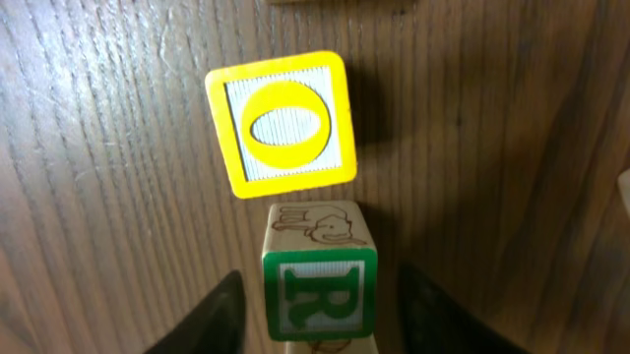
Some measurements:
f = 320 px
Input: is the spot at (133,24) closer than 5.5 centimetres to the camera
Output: No.
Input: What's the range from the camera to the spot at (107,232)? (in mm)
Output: 111 millimetres.
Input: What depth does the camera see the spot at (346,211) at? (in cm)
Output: 10.1 centimetres.
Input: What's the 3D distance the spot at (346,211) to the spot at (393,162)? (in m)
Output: 0.023 metres.
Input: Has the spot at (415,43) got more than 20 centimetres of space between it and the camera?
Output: No.
